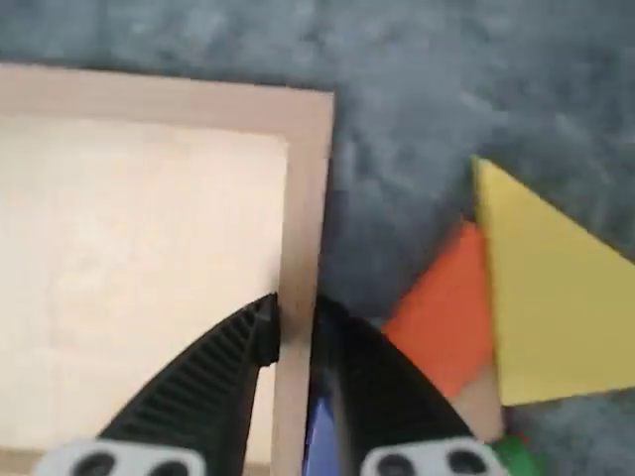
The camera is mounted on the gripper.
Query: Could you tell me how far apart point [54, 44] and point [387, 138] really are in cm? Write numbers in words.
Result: Ten centimetres
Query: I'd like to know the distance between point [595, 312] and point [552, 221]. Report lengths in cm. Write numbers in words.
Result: Three centimetres
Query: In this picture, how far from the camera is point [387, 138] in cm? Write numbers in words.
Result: Thirteen centimetres
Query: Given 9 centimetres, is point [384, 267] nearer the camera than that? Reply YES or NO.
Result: NO
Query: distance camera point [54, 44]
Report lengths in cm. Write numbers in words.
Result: Thirteen centimetres
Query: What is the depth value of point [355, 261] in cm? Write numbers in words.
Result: Fourteen centimetres
